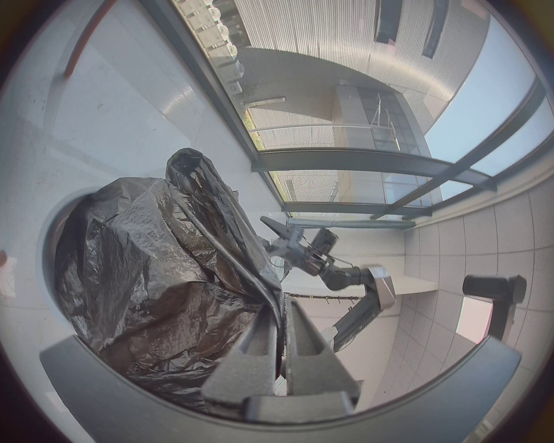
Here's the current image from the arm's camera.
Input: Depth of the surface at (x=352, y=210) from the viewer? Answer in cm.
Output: 233.0 cm
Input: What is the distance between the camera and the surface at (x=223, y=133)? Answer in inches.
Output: 30.0 in
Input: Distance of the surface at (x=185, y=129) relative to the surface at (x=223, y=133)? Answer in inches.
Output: 11.9 in
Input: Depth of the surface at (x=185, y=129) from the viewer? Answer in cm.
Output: 49.8 cm
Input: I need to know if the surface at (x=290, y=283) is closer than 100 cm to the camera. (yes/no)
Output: no
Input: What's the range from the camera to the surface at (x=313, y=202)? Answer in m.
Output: 2.432 m
